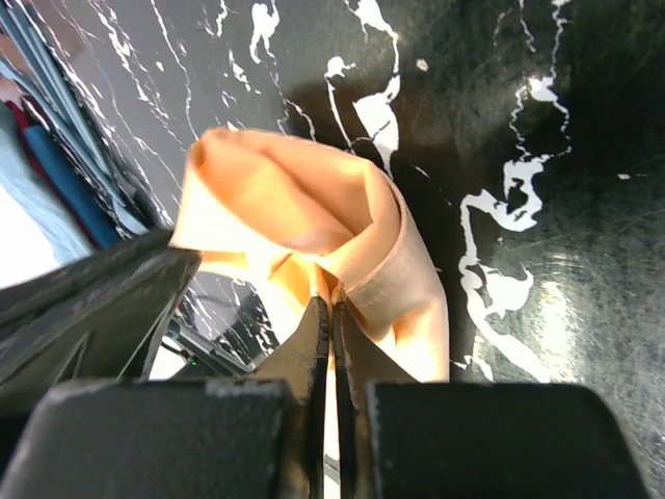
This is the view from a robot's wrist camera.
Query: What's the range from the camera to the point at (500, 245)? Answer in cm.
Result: 11.3
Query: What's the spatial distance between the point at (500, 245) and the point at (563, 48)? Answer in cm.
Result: 5.2
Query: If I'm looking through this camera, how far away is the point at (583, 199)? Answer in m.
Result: 0.090
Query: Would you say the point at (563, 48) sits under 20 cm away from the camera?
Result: Yes
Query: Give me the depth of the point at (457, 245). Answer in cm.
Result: 12.4
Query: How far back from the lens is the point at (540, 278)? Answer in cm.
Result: 11.0
